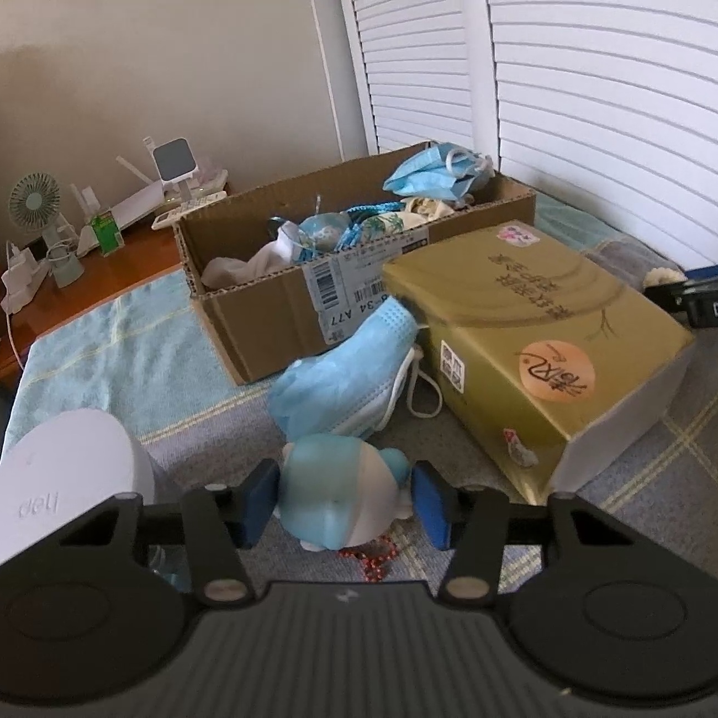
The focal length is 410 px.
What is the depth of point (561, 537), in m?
0.073
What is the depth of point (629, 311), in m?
0.149
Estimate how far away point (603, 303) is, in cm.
15.4
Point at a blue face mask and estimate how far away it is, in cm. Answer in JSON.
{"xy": [444, 170], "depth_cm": 24.6}
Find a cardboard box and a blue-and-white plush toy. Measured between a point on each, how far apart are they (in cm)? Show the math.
Cardboard box: pixel (555, 362), depth: about 13.6 cm
Blue-and-white plush toy: pixel (343, 489), depth: about 12.5 cm
Gap across the image: about 8.7 cm
Depth gap = 13.6 - 12.5 = 1.1 cm
Straight-line distance = sqrt(gap across the image^2 + depth gap^2) = sqrt(8.7^2 + 1.1^2) = 8.8 cm
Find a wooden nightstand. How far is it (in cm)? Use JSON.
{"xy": [150, 255], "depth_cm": 57.0}
